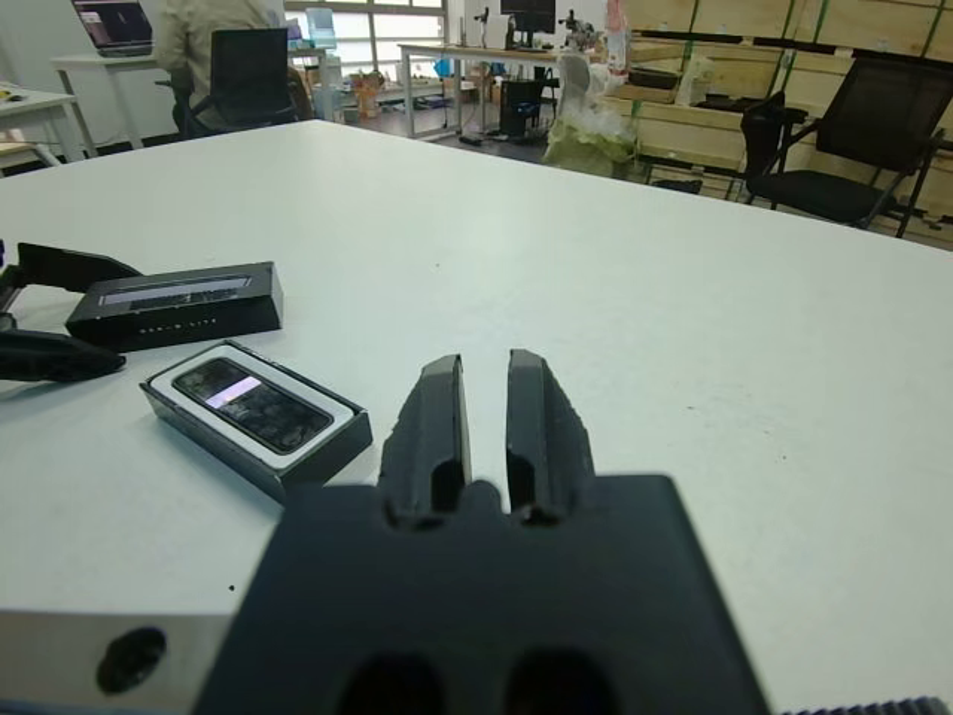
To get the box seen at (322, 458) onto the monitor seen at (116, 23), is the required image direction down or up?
up
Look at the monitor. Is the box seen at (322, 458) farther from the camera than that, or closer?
closer
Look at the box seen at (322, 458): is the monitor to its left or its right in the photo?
left
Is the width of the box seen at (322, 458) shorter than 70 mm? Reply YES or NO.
YES
